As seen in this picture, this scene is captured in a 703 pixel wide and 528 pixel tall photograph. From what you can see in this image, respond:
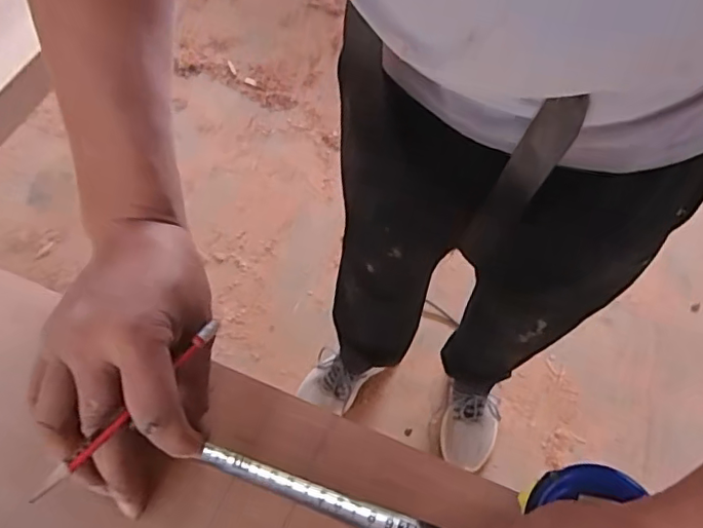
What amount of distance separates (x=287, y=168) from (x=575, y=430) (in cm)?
93.1

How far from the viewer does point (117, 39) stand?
334mm

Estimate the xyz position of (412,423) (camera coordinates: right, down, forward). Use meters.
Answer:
(0.126, 0.332, 1.209)

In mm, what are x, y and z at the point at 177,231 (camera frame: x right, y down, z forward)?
(-103, -19, 348)

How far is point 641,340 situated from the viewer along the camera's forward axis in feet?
4.234

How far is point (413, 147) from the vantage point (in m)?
0.578

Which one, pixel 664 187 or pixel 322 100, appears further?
pixel 322 100

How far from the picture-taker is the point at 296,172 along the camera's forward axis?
1.532 metres

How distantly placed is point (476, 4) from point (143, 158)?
0.203 metres

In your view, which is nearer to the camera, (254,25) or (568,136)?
(568,136)

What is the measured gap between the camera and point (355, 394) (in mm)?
1218

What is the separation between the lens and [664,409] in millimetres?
1209

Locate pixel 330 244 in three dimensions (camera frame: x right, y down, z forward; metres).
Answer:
(-0.049, -0.046, 1.414)

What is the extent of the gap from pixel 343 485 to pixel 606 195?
0.361m

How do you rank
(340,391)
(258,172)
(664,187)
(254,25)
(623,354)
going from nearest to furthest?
1. (664,187)
2. (340,391)
3. (623,354)
4. (258,172)
5. (254,25)

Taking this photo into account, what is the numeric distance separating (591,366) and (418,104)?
3.036 ft

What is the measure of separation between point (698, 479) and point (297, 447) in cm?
20.6

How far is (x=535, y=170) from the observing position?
0.425 meters

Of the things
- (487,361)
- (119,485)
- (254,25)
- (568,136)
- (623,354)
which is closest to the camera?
(119,485)

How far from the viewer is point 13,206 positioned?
5.068ft

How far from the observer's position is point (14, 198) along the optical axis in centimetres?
154.9

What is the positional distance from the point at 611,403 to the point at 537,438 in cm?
17.9
